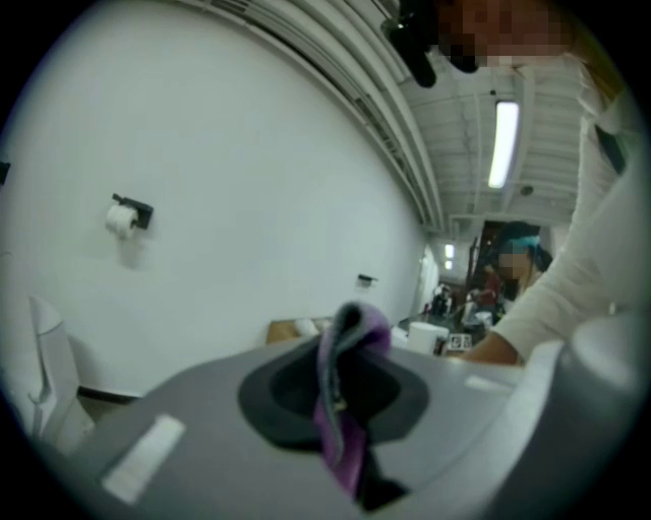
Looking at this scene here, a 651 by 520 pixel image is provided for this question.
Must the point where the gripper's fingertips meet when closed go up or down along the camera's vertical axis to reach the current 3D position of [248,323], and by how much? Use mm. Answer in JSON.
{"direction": "down", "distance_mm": 299}

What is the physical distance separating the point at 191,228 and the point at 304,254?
25.43 inches

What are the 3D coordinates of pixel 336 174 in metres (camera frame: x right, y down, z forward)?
(0.072, -0.676, 1.089)

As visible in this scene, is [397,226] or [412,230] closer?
[397,226]

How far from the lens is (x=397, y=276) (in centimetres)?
224.6

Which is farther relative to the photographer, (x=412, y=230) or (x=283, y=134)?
(x=412, y=230)

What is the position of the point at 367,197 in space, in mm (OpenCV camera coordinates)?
(401, -629, 1415)

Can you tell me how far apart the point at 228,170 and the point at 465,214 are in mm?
3403

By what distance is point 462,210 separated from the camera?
7.617 ft

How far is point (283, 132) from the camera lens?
0.745m

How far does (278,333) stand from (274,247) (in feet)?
1.590

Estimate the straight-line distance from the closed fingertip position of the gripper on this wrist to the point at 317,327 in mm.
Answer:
912

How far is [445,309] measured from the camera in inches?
151.80

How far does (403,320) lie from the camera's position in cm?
293.4

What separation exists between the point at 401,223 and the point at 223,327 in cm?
235.6

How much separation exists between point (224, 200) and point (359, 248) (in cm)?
113.3

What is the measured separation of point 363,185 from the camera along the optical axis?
52.99 inches

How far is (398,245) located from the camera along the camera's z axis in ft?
6.874

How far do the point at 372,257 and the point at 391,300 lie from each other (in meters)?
0.983

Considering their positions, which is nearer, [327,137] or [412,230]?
[327,137]

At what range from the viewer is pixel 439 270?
4374mm

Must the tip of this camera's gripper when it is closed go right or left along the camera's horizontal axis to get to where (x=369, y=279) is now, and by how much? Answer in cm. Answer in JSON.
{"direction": "right", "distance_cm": 43.7}

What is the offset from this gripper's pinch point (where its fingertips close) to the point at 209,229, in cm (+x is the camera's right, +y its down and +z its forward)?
(-54.5, -20.1, 47.9)

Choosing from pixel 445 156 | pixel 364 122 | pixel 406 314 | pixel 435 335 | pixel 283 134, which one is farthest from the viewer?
pixel 406 314

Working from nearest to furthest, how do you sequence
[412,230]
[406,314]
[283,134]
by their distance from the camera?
[283,134] → [412,230] → [406,314]

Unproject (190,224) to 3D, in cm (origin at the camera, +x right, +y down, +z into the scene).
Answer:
(-59.7, -16.0, 53.1)

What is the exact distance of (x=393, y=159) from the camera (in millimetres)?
1482
